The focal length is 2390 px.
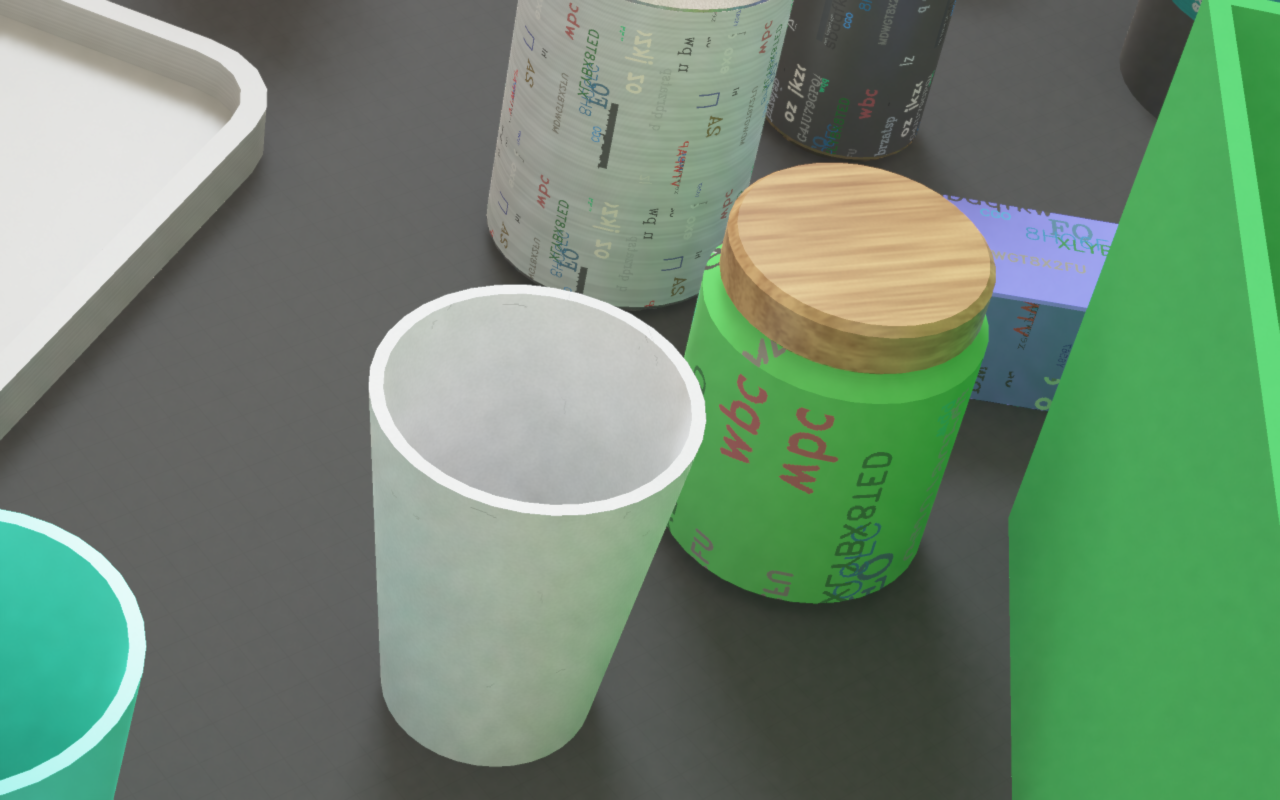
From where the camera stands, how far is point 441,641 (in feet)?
1.724

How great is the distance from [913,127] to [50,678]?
0.372 metres

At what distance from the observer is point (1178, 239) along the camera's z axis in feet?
1.697

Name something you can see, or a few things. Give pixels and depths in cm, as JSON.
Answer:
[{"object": "cup", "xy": [504, 572], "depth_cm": 50.1}]

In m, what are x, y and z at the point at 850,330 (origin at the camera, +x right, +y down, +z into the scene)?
(0.048, -0.016, 0.548)

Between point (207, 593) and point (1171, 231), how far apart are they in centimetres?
24.5

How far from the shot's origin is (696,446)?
50.9 centimetres

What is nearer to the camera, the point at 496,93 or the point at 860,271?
the point at 860,271

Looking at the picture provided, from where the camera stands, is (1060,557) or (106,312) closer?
(1060,557)

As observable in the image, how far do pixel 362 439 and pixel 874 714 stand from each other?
0.503ft

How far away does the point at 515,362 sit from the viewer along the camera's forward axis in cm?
54.8

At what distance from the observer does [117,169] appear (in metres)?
0.693

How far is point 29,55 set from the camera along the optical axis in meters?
0.727

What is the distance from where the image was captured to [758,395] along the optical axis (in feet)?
1.859

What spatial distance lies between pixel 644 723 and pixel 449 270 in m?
0.172

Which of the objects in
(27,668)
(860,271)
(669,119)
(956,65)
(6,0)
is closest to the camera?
(27,668)

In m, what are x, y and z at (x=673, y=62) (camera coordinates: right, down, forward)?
(0.009, -0.088, 0.625)

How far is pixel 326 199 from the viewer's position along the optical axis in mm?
703
